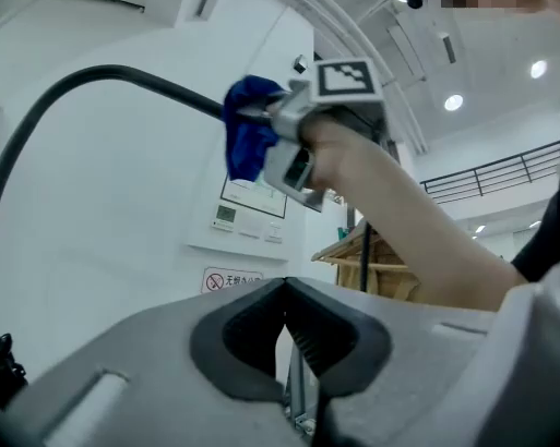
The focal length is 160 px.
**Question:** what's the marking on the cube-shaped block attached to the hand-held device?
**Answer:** black and white square fiducial-style pattern

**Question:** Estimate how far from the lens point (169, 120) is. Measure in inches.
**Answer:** 19.0

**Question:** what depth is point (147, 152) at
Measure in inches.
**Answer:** 17.6

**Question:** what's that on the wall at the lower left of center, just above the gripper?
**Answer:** It's a sign with a red no-smoking symbol and Chinese text.

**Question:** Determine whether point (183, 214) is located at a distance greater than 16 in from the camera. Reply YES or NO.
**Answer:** YES.

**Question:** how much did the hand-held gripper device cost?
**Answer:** can't tell from the photo

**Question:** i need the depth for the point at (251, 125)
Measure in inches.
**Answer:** 7.5

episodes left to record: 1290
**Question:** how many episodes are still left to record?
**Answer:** 1290 episodes

